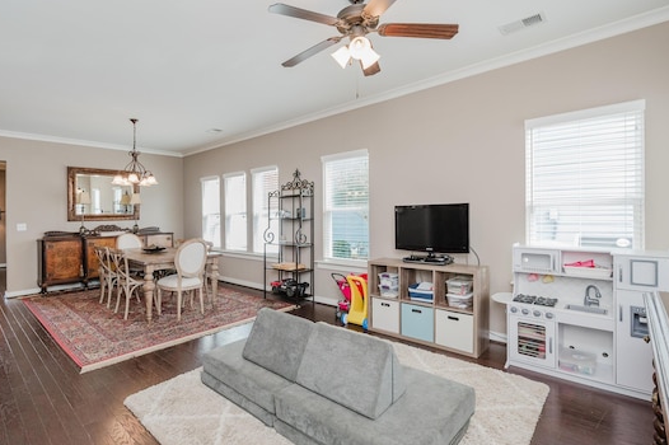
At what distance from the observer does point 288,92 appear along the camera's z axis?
14.6 feet

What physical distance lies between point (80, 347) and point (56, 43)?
9.48 feet

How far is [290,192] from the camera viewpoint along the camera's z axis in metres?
5.79

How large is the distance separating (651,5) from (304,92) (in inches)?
124

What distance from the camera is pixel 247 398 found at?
2.32 metres

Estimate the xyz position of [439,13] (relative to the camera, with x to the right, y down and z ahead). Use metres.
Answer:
(0.78, -1.59, 2.85)

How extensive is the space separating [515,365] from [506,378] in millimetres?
310

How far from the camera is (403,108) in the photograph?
4466mm

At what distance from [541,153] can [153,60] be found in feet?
12.6

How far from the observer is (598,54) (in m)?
3.29

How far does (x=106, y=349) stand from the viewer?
11.0ft

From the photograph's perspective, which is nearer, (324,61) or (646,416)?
(646,416)

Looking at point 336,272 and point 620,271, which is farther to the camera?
point 336,272

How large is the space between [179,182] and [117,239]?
2868 millimetres

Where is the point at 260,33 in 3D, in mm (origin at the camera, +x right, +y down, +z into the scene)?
(-637, -1579, 3004)

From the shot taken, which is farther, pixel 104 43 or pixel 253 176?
pixel 253 176

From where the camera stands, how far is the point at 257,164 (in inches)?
249

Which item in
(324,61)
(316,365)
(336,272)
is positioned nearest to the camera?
(316,365)

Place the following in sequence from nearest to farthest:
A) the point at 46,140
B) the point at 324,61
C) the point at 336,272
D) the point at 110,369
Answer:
the point at 110,369, the point at 324,61, the point at 336,272, the point at 46,140

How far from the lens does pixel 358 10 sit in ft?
7.09

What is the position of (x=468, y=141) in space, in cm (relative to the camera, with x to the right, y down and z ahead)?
(142, -85, 397)

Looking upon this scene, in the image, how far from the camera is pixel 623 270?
9.29ft

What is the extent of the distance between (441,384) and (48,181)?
7.39 metres
